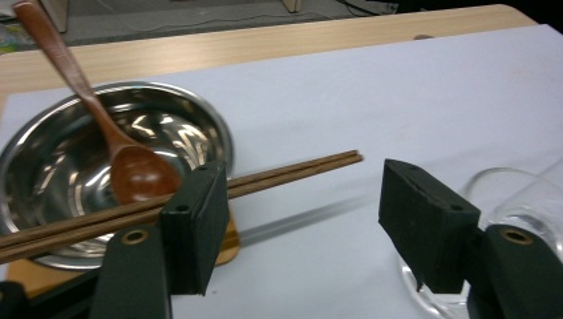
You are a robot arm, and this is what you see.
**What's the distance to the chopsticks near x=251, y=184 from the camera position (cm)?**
Roughly 16.9cm

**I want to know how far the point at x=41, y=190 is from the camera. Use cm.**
Roughly 17.7cm

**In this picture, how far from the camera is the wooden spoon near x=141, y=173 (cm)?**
Roughly 19.6cm

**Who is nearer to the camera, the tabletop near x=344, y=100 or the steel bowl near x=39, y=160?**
The steel bowl

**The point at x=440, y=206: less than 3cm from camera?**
No

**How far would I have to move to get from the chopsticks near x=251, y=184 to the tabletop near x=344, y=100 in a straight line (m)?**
Roughly 0.175m

